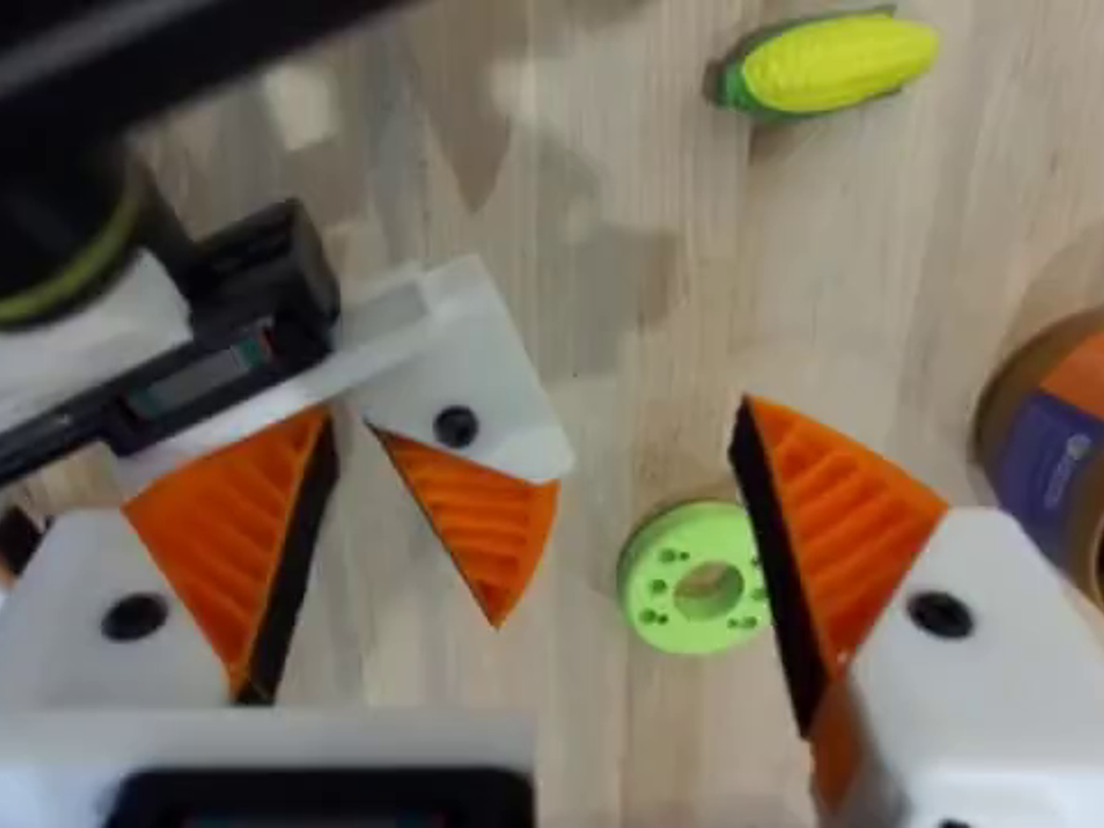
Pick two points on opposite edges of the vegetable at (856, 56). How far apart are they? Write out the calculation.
Physical span ≈ 8.8 cm
Endpoints: (715, 88), (937, 39)
Span in the image = sqrt((937 - 715)^2 + (88 - 39)^2) = 227 px
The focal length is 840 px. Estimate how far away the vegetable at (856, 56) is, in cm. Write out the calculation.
Depth = focal length * physical span / span in the image = 840 * 8.8 / 227 = 32.6 cm
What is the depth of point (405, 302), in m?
0.178
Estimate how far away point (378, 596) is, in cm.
43.4
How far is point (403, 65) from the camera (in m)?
0.327
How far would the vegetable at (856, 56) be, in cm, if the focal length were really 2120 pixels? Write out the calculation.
Depth = focal length * physical span / span in the image = 2120 * 8.8 / 227 = 82.2 cm
